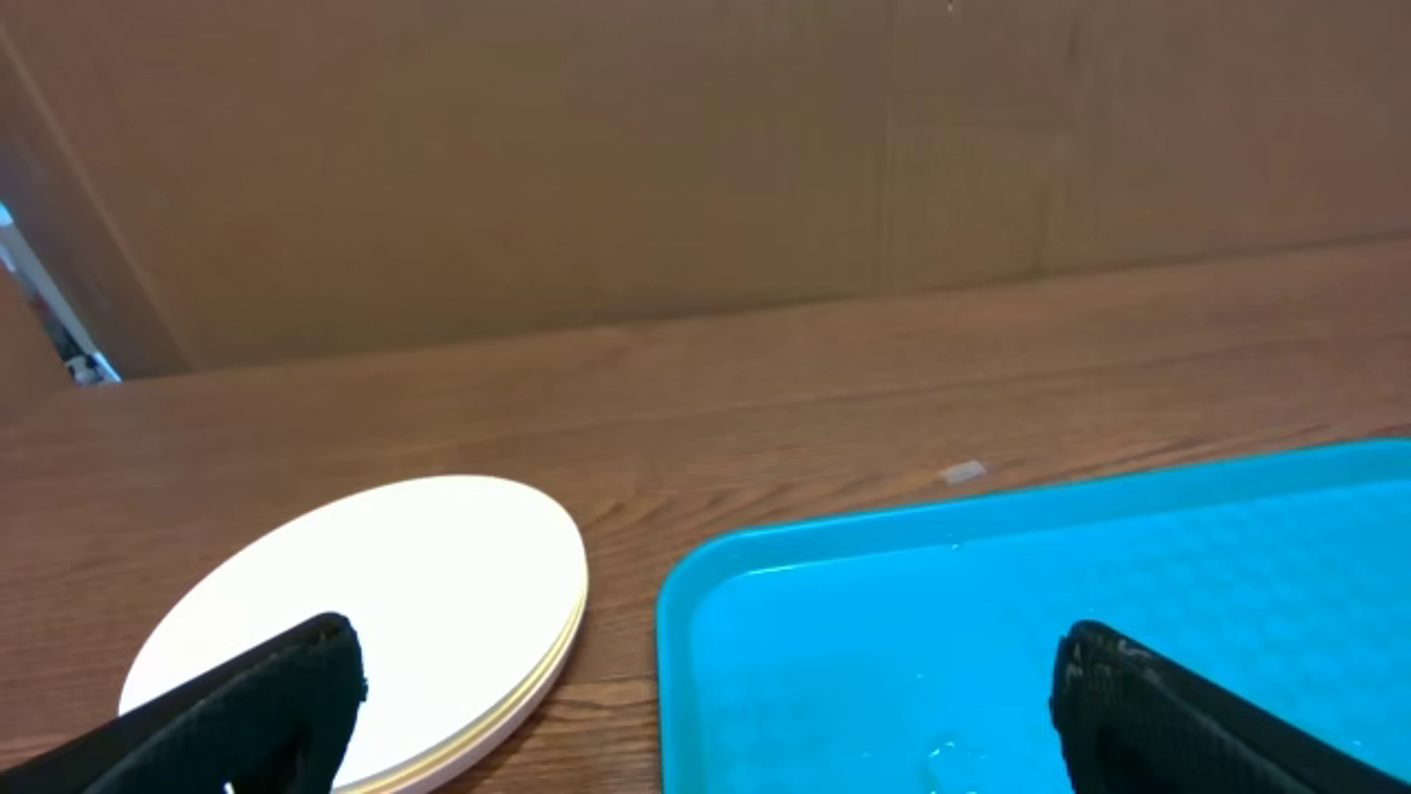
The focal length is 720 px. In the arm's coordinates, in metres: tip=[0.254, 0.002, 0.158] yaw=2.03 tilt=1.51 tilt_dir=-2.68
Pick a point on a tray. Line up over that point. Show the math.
Tray: pixel (993, 640)
Spot straight below the gripper: below the picture
Gap right in the picture ≈ 0.104 m
Gap up in the picture ≈ 0.141 m
Picture right, in the arm's axes = (cos(yaw), sin(yaw)) = (cos(2.03), sin(2.03)) = (-0.443, 0.896)
Picture up, in the arm's axes = (-sin(yaw), cos(yaw)) = (-0.896, -0.443)
Move = gap right * picture right + gap up * picture up = 0.104 * (-0.443, 0.896) + 0.141 * (-0.896, -0.443) = (-0.172, 0.031) m
Target = tip + move = (0.254, 0.002) + (-0.172, 0.031) = (0.082, 0.033) m
Length of the move = sqrt((-0.172)^2 + 0.031^2) = 0.175 m
Lined up before moving (within 0.02 m)? 0.175 >= 0.02, so no
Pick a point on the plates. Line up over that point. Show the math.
Plates: pixel (373, 618)
Spot straight below the gripper: below the picture
Gap right in the picture ≈ -0.171 m
Gap up in the picture ≈ 0.173 m
Picture right, in the arm's axes = (cos(yaw), sin(yaw)) = (cos(2.03), sin(2.03)) = (-0.443, 0.896)
Picture up, in the arm's axes = (-sin(yaw), cos(yaw)) = (-0.896, -0.443)
Move = gap right * picture right + gap up * picture up = -0.171 * (-0.443, 0.896) + 0.173 * (-0.896, -0.443) = (-0.079, -0.230) m
Target = tip + move = (0.254, 0.002) + (-0.079, -0.230) = (0.175, -0.228) m
Length of the move = sqrt((-0.079)^2 + (-0.230)^2) = 0.243 m
Lined up before moving (within 0.02 m)? 0.243 >= 0.02, so no
